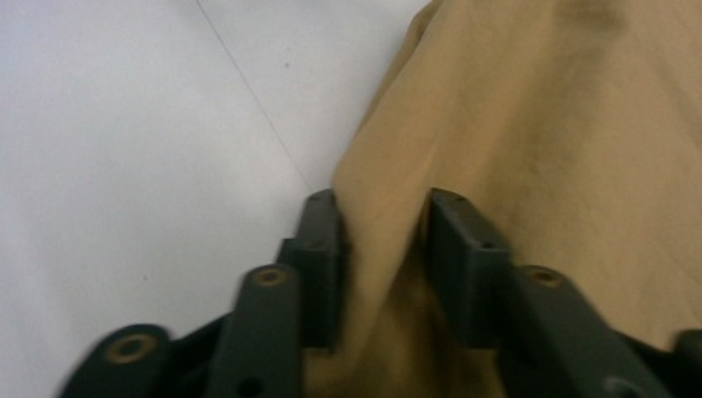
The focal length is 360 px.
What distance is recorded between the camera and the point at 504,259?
0.231 feet

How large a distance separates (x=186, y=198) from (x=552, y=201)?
0.366 ft

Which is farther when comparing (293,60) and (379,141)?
(293,60)

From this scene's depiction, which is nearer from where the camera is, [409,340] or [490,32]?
[409,340]

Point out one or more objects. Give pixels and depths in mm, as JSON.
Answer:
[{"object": "tan cloth", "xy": [562, 125], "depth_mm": 112}]

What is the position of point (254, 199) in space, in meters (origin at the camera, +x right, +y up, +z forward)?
(-0.032, 0.000, 0.118)

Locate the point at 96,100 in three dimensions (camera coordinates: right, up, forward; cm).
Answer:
(-8.9, 3.4, 12.5)

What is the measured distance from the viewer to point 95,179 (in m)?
0.118

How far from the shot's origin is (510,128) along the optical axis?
11.4 cm

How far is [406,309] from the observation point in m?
0.090

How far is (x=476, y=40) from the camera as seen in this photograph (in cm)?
11.7

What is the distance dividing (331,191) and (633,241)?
8.8cm

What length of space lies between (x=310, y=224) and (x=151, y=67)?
3.78 inches

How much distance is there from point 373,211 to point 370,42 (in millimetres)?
79

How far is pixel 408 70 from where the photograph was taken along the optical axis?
0.338ft

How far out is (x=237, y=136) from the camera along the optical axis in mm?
124

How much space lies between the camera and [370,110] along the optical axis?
12.7 centimetres

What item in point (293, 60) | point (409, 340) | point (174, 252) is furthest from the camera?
point (293, 60)
